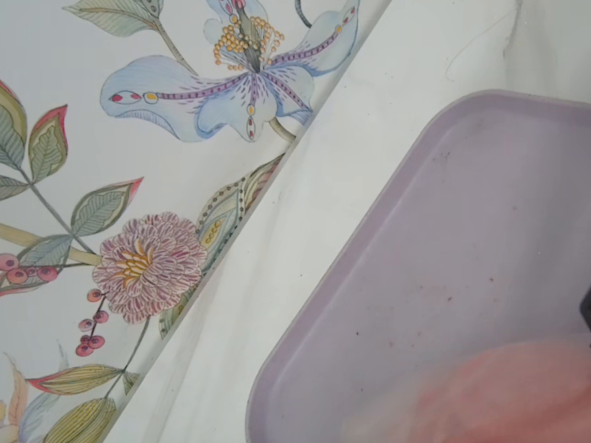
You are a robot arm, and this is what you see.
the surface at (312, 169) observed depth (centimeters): 34.9
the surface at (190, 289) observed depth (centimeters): 41.5
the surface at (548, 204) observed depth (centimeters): 19.3
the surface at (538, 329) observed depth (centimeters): 17.1
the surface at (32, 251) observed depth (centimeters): 34.6
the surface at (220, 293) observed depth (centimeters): 35.3
